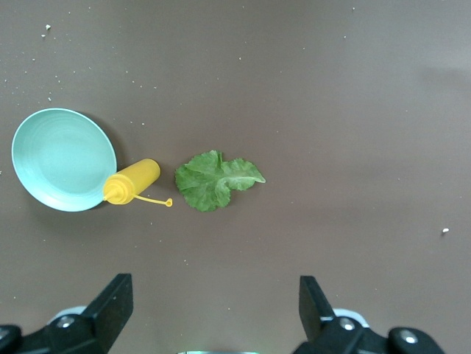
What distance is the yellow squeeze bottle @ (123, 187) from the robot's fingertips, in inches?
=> About 11.7 in.
